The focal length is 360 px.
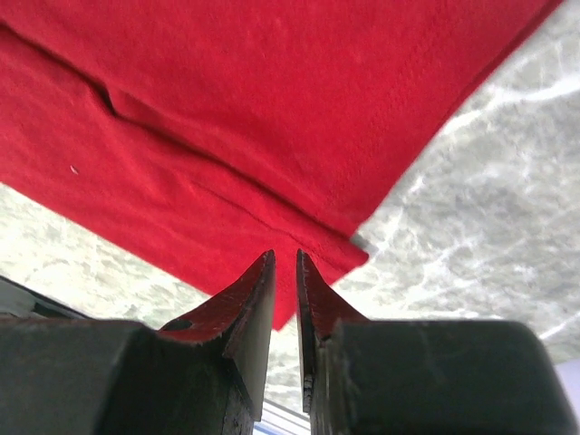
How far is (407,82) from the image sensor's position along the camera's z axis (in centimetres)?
14.0

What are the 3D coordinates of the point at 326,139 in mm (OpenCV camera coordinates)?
(14, -35, 163)

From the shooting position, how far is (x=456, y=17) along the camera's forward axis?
12.4 cm

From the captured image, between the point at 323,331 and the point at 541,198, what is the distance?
0.483 ft

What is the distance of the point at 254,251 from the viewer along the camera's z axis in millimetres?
218

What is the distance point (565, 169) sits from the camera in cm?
15.3

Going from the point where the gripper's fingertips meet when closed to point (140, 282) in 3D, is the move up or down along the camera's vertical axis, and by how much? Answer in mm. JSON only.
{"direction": "down", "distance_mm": 34}

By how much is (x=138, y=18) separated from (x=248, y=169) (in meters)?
0.080

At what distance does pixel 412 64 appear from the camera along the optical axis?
13.6 centimetres

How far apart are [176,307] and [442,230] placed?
0.216 metres

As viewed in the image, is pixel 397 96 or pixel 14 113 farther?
pixel 14 113

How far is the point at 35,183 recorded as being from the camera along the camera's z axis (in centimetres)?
22.1

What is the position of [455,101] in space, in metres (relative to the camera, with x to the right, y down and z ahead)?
(0.064, -0.046, 0.143)

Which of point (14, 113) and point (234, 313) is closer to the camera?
point (234, 313)

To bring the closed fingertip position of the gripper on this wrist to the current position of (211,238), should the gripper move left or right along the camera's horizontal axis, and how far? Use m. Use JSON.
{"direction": "left", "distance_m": 0.047}

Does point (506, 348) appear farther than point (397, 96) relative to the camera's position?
No

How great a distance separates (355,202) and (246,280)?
0.298 feet

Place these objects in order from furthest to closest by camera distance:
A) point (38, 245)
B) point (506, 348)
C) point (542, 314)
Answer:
1. point (38, 245)
2. point (542, 314)
3. point (506, 348)

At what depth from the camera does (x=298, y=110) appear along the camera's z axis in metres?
0.157

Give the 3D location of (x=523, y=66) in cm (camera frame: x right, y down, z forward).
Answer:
(8.5, -5.6, 13.1)

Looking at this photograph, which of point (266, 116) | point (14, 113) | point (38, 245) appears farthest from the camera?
point (38, 245)

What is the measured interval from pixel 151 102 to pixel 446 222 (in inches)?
6.24

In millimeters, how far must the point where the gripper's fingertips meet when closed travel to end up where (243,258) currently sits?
82

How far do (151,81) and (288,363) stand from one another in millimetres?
250

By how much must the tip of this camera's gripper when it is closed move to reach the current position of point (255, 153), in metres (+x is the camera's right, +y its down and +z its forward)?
(-0.015, -0.049, 0.026)

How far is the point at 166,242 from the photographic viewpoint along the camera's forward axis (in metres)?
0.233

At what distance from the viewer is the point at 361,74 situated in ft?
0.466
